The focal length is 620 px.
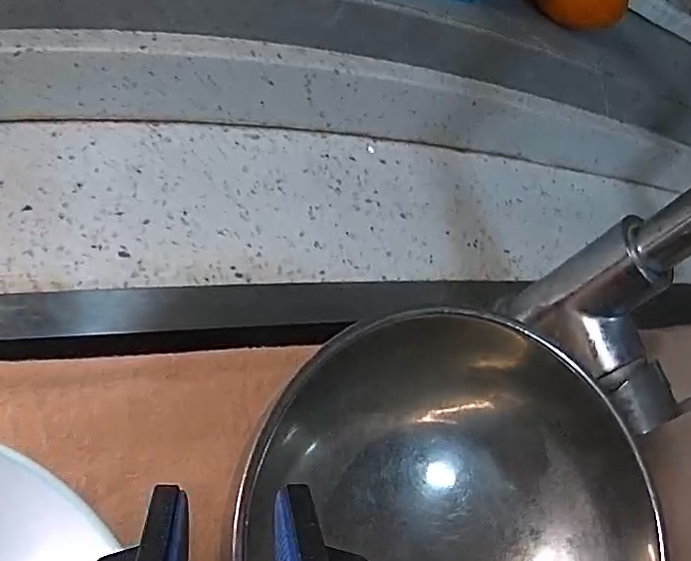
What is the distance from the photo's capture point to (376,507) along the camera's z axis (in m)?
0.17

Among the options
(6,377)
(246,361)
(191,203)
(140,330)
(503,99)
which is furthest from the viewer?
(503,99)

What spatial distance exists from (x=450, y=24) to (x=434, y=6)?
0.041ft

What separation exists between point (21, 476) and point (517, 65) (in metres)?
0.33

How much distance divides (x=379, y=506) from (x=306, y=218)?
0.554ft

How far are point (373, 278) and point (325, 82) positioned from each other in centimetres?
10.2

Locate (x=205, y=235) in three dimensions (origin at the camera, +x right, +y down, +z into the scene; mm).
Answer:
(-63, -21, 275)

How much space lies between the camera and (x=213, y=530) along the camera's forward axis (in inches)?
7.16

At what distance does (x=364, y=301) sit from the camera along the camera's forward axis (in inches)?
11.52

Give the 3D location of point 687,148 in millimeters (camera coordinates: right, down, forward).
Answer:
(301, -119, 467)

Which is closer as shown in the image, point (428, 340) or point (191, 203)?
point (428, 340)

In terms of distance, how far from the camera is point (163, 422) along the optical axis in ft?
0.63

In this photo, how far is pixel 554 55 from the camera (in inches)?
13.49

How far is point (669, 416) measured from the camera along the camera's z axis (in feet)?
0.82

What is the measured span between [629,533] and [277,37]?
0.26m

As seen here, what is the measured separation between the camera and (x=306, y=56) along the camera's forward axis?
291 millimetres

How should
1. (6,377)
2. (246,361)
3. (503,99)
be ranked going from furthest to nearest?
(503,99)
(246,361)
(6,377)

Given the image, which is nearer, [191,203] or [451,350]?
[451,350]

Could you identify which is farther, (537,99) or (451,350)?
(537,99)

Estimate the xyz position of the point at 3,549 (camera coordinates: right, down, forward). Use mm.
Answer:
(-79, 63, 118)

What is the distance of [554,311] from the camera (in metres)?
0.28

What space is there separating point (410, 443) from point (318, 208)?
0.526 feet

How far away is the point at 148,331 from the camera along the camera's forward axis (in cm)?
23.9
